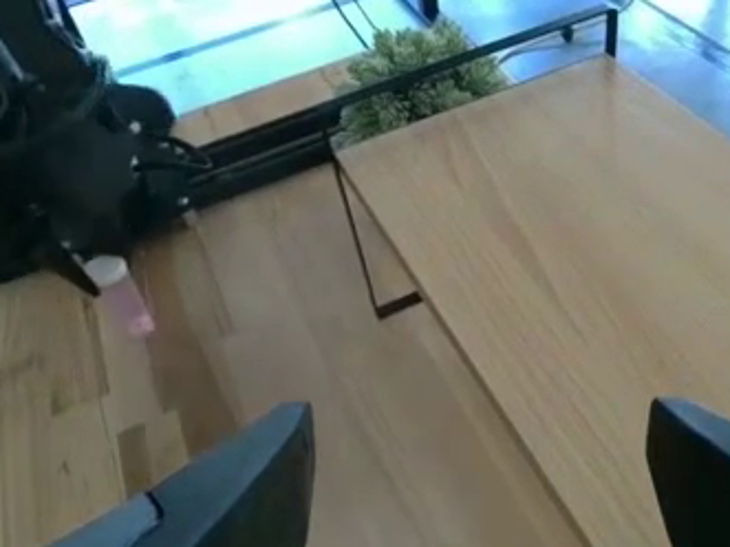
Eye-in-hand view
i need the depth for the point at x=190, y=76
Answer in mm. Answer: About 2604 millimeters.
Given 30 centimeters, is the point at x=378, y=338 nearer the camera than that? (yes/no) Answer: No.
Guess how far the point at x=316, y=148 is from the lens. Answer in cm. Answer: About 69.3 centimeters.
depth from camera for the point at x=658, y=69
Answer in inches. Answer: About 86.1 inches.
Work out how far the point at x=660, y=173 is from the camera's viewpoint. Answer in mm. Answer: About 372 millimeters.
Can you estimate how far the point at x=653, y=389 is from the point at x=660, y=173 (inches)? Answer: About 5.6 inches.
